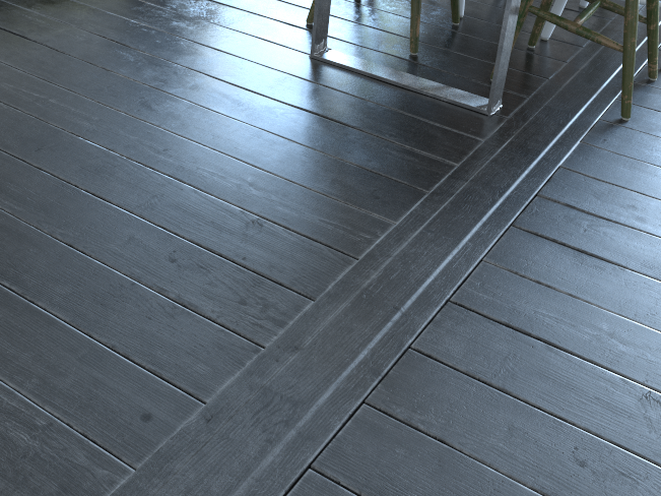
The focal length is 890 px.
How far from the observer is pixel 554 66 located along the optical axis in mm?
2913

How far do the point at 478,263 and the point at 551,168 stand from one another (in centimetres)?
50

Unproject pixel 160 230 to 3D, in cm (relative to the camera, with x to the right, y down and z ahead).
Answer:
(-37, -4, 196)

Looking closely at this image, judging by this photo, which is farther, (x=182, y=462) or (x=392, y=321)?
(x=392, y=321)

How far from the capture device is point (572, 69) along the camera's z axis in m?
2.90

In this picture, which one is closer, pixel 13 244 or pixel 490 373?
pixel 490 373

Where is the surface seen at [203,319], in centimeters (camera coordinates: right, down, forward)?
(-24, 13, 174)

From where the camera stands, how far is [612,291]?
6.38 feet

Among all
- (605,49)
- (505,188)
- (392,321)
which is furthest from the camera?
(605,49)

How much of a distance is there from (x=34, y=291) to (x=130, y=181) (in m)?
0.44

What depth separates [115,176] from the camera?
2.12 m

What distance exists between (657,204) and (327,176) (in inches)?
31.7

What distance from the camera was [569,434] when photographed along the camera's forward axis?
1.60 m

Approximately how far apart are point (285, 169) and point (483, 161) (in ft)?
1.72

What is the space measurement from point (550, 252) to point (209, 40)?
137cm

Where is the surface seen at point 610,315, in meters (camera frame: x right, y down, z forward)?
(0.56, 0.13, 1.88)

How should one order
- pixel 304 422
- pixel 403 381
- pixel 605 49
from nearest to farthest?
pixel 304 422 → pixel 403 381 → pixel 605 49

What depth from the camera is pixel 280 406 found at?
157 cm

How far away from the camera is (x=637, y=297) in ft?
6.34

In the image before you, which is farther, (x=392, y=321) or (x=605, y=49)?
(x=605, y=49)

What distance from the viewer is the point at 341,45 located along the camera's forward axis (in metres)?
2.91

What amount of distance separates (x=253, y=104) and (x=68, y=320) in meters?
1.01

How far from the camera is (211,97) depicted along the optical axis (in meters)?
2.51
